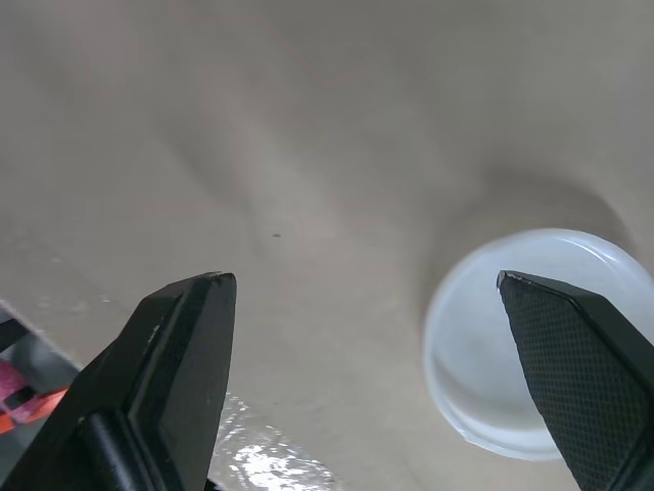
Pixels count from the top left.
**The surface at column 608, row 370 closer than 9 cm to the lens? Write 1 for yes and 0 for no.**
1

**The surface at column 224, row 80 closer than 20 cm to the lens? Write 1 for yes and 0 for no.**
1

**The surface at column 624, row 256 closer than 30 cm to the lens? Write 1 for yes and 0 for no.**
1

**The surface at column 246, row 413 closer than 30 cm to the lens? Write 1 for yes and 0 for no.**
1

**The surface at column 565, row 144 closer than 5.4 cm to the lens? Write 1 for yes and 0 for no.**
0

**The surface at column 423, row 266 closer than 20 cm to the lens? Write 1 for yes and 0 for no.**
1

